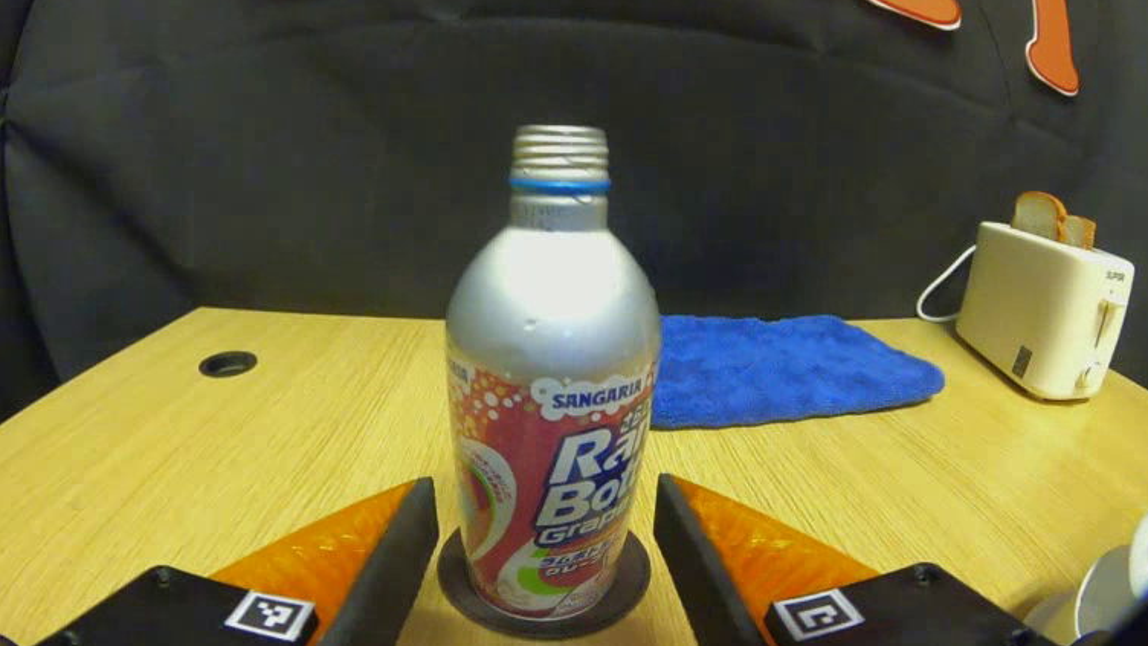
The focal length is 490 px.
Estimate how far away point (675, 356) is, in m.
0.379
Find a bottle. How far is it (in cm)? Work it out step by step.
Position in the image: (551, 416)
Endpoints: (451, 377), (657, 367)
Apparent size = √((657 - 451)² + (377 - 367)²) = 206 px
Real size ≈ 5.1 cm
Depth = focal length · real size / apparent size = 490 · 5.1 / 206 = 12.1 cm
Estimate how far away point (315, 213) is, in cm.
41.2
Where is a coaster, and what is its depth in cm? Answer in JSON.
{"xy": [545, 625], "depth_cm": 14.8}
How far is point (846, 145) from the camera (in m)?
0.383
